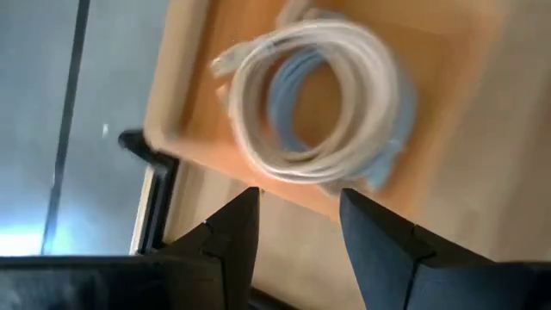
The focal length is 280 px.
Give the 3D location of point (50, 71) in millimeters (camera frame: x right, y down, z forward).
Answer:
(-1289, -493, 1563)

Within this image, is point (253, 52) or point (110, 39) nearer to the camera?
point (253, 52)

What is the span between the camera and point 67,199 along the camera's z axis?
1635 mm

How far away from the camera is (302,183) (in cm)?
23.9

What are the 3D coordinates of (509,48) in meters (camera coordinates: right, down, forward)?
(0.196, -0.093, 0.233)

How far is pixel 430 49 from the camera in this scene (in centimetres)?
25.1

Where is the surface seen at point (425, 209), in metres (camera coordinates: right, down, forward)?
(0.142, 0.050, 0.265)

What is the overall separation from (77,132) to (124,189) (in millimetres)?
438

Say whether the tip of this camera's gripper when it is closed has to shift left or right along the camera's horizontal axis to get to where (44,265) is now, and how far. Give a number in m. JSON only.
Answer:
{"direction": "left", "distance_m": 0.040}

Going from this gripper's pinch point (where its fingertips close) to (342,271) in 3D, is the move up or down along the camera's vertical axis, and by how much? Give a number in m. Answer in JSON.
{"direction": "down", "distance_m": 0.102}

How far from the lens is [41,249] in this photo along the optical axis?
5.724ft

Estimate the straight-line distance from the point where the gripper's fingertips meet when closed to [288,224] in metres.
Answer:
0.206

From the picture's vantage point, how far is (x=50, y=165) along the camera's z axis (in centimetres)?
164.7

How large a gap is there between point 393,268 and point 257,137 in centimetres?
20.6

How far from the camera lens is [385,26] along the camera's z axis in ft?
0.843

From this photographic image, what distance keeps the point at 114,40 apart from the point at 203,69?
1425 millimetres

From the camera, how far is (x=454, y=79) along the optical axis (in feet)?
0.812

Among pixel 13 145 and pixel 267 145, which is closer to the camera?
pixel 267 145

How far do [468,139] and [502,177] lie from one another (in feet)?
0.145

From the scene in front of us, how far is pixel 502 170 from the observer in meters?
0.244

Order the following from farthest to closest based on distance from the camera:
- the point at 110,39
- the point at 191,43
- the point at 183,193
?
the point at 110,39 > the point at 183,193 > the point at 191,43

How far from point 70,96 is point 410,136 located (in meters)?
1.842

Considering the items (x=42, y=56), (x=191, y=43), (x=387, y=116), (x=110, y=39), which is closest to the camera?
(x=387, y=116)

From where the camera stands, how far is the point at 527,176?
0.783ft

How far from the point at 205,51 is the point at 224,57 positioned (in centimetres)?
7.2

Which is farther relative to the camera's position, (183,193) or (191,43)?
(183,193)

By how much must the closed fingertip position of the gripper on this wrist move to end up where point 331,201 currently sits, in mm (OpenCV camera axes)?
(38, 19, 136)
